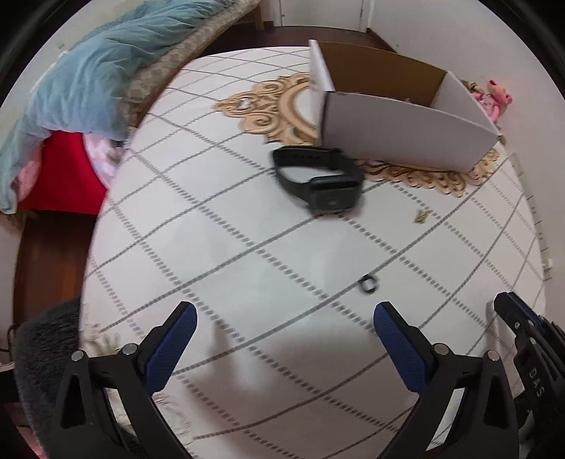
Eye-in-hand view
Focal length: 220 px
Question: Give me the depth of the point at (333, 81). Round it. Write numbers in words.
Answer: Twenty centimetres

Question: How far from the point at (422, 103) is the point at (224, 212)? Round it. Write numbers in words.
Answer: Twenty-nine centimetres

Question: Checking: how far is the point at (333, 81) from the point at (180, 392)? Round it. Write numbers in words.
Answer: Thirty-four centimetres

